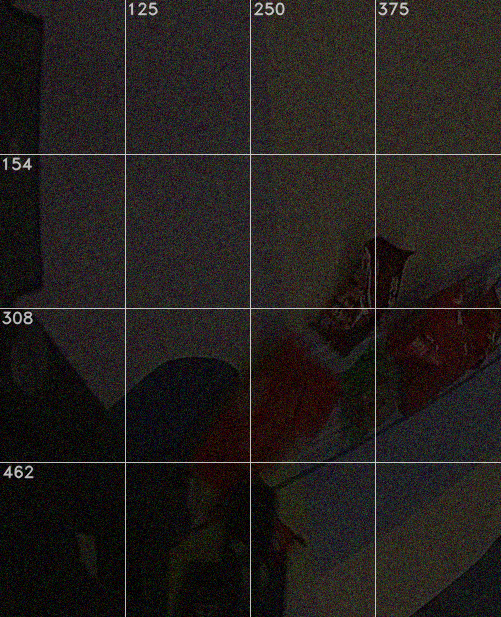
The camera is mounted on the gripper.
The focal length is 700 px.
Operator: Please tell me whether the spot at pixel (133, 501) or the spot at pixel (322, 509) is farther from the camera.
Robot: The spot at pixel (322, 509) is the farther one.
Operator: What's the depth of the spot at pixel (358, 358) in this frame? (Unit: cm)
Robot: I'd estimate 31.1 centimeters.
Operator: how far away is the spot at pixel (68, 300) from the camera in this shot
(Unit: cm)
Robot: Roughly 21.6 centimeters.
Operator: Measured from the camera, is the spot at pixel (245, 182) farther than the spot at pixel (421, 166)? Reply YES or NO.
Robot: NO
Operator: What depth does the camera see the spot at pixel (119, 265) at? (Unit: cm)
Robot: Approximately 22.3 centimeters.
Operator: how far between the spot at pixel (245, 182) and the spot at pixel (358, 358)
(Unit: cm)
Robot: Somewhere around 10.8 centimeters.
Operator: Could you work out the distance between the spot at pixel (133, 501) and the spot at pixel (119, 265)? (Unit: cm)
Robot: About 14.2 centimeters apart.
